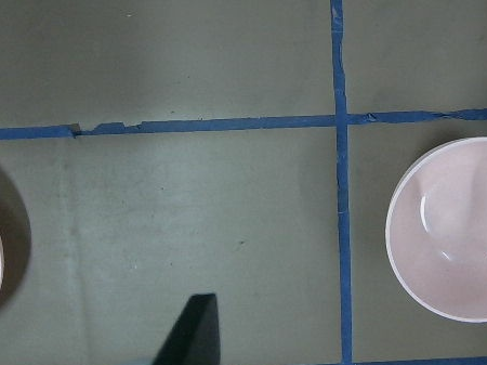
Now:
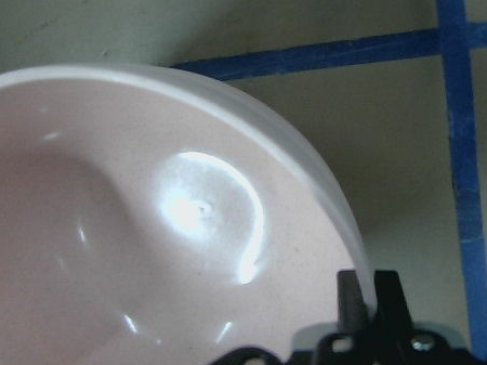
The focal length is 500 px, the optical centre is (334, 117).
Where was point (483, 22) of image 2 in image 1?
[353, 114]
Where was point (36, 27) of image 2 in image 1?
[136, 94]
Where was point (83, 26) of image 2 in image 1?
[164, 97]
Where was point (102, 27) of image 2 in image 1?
[174, 98]
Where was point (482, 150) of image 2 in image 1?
[350, 168]
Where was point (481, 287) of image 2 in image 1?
[346, 236]
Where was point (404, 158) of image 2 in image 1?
[316, 171]
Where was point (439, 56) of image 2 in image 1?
[335, 126]
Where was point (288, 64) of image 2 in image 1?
[267, 124]
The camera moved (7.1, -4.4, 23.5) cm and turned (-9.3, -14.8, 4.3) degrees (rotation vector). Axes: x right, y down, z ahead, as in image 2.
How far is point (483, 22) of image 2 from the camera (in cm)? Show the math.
In image 1: (353, 114)
Lens distortion: small
Corrected for the turn = (353, 114) rotated by (9.3, 14.8, -4.3) degrees = (485, 23)
Shift in x = 485 - 483 = 2 px, too small to triangulate
Depth ≈ 17.9 cm
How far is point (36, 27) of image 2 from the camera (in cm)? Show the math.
In image 1: (136, 94)
Lens distortion: small
Corrected for the turn = (136, 94) rotated by (9.3, 14.8, -4.3) degrees = (268, 25)
Shift in x = 268 - 36 = 232 px
Pixels from centre = 268 - 334 = -66 px
Depth = (focal length · move right - pixels from centre · move ahead) / shift = (500 · 7.1 - (-66) · 23.5) / 232 = (3550 - (-1551)) / 232 = 5101 / 232 = 22.0 cm
